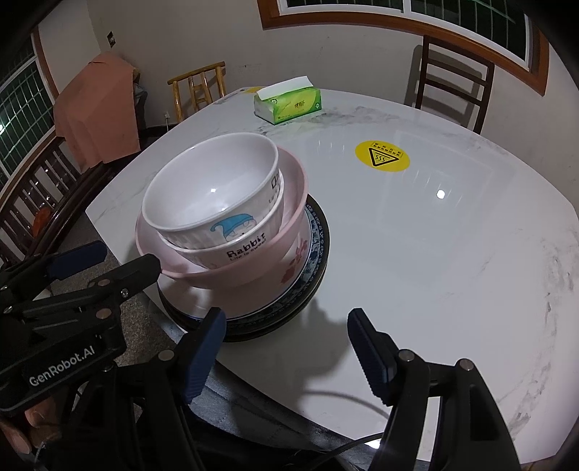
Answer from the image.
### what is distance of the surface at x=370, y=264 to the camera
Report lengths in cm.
22.7cm

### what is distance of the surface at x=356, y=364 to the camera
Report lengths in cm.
17.5cm

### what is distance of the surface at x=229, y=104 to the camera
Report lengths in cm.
57.4cm

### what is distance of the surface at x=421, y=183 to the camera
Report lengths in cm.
28.5cm

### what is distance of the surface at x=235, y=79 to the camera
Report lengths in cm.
114.4cm

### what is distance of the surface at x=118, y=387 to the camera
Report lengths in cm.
5.4cm

